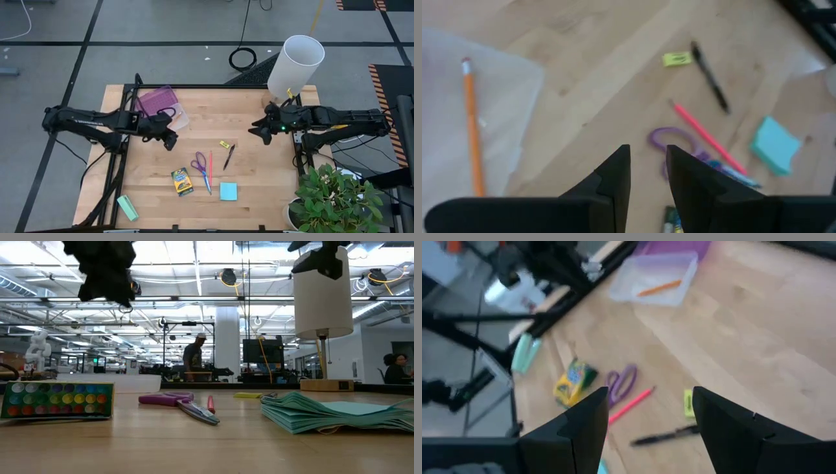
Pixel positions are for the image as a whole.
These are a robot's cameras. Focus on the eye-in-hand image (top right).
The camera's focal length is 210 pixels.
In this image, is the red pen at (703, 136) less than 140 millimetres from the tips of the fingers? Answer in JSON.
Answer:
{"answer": false}
